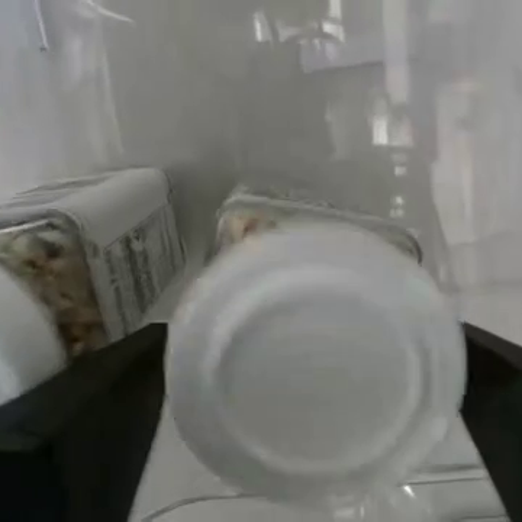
Operator: How far are the tips of the gripper jaws from the white-lidded spice jar at <55, 229>? Roughly is fine. Reply in plain English.
Robot: I'd put it at 0.06 m.
